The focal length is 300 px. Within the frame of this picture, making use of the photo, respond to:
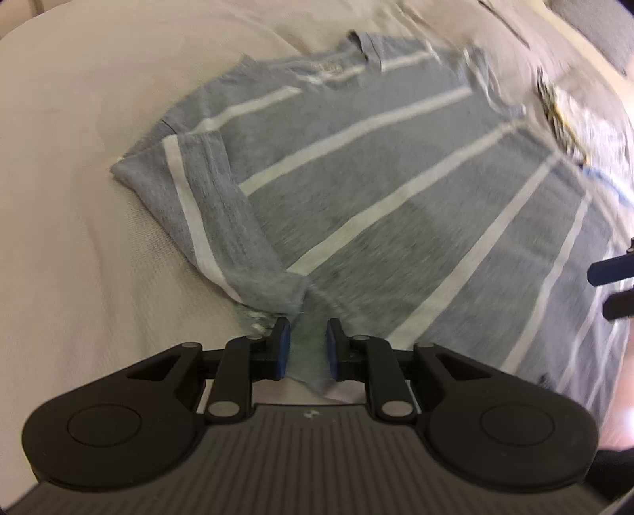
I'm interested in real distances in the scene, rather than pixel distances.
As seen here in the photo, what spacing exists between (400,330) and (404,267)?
0.149ft

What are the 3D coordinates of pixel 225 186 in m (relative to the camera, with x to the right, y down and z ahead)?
(-0.064, -0.052, 0.200)

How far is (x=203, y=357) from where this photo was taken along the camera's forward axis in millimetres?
98

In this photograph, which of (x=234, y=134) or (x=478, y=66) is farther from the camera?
(x=478, y=66)

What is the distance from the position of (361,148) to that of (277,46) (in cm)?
19.1

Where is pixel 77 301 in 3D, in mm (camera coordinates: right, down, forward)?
(-157, 28, 147)

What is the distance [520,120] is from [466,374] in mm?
454

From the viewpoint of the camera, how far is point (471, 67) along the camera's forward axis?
0.361 meters

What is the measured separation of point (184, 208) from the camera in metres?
0.185

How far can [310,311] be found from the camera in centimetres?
17.4

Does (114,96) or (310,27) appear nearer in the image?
(114,96)

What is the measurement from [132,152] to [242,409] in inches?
9.04

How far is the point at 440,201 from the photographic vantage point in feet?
0.767

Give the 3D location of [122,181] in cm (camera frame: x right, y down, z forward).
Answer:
(-14.9, -6.0, 18.7)

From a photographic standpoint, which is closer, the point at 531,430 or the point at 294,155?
the point at 531,430

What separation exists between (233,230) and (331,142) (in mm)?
118

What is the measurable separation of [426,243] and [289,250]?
100 millimetres

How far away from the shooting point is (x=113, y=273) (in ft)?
0.530

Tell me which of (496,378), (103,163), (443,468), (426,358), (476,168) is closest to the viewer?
(443,468)

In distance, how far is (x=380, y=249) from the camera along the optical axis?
19.9 centimetres

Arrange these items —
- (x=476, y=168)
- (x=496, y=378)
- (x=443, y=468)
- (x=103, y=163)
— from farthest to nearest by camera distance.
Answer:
(x=476, y=168)
(x=103, y=163)
(x=496, y=378)
(x=443, y=468)

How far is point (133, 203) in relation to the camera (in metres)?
0.184

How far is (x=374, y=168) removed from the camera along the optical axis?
0.238 meters
